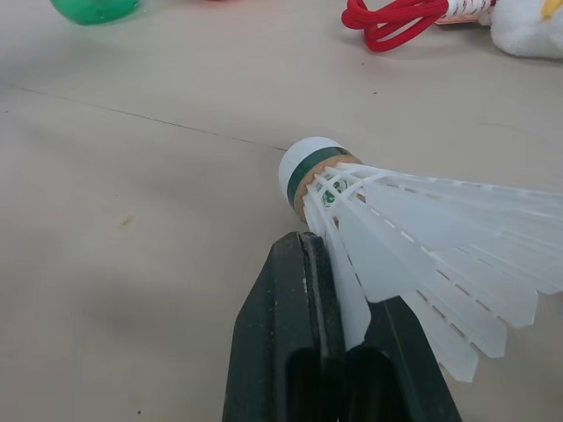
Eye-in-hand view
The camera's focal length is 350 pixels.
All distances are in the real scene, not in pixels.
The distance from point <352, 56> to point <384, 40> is 2.0 centimeters.
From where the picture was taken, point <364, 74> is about 19.3 centimeters away.
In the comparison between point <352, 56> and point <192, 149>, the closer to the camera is point <192, 149>.
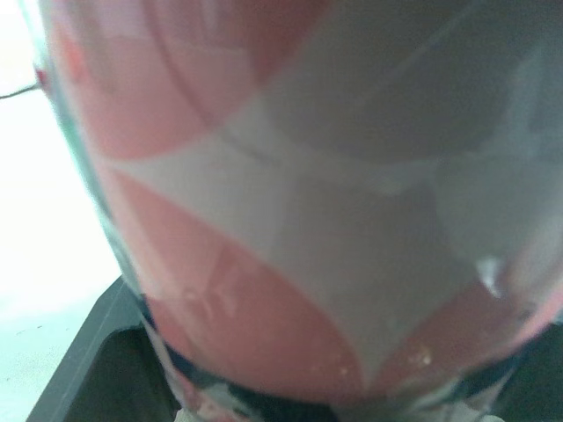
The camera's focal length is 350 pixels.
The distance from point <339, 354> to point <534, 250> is 4.6 centimeters.
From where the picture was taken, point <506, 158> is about 5.3 centimeters away.
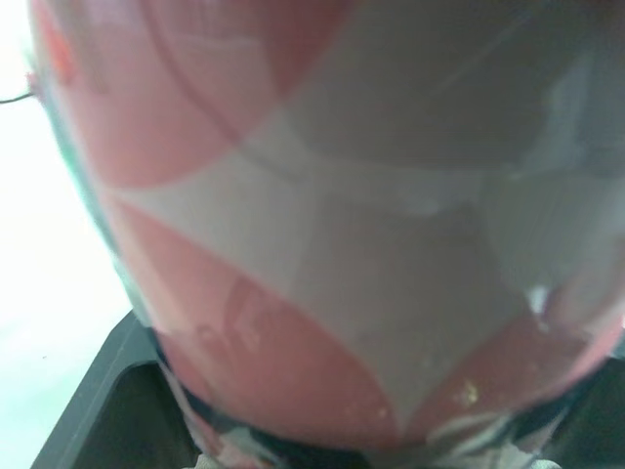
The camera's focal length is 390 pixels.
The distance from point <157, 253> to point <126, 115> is 1.9 centimeters.
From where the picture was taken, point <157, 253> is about 5.5 centimeters away.
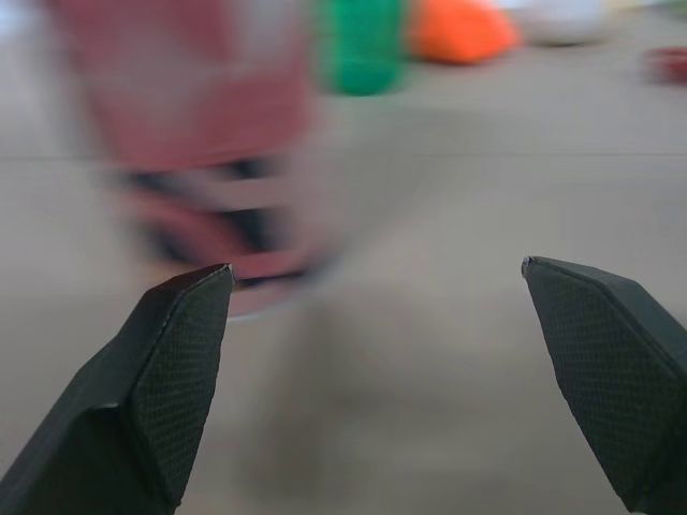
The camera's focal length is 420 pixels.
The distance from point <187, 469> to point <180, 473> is 0.3 centimeters.
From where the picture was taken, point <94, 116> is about 9.5 centimeters away.
